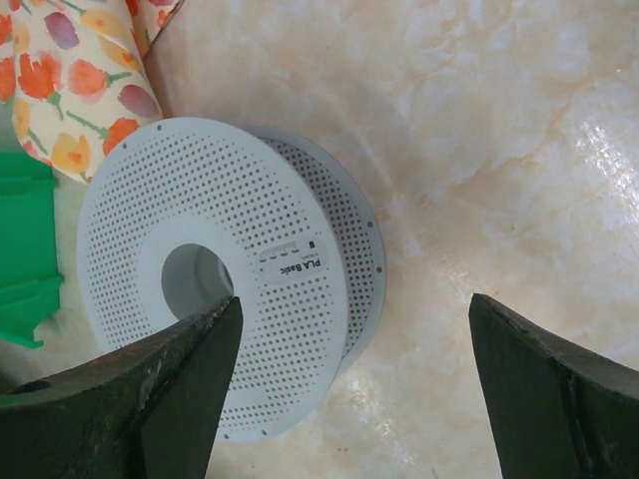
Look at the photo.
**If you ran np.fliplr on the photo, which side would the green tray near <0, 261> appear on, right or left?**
right

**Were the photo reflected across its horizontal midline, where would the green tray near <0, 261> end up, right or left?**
left

